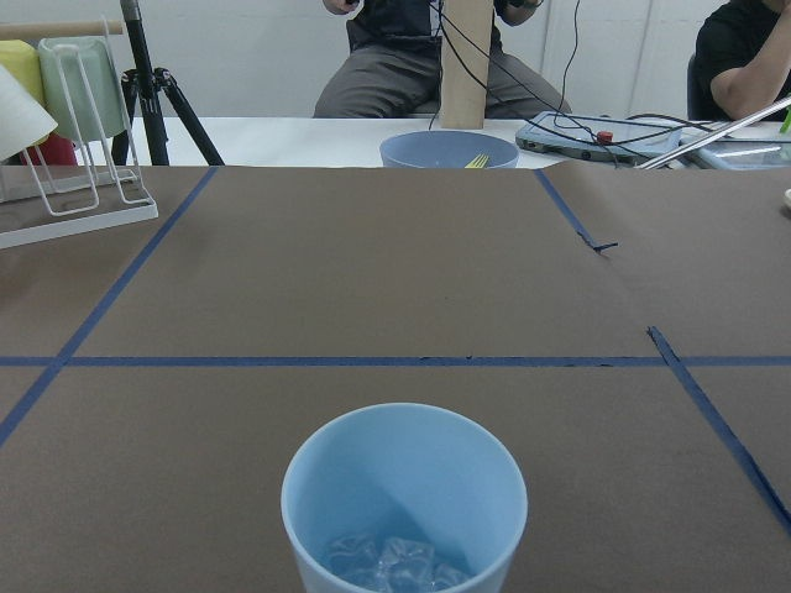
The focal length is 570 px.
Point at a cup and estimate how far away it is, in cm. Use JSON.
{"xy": [413, 472], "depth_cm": 22.2}
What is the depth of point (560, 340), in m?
0.403
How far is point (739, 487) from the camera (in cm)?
29.2
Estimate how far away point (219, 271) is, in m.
0.484
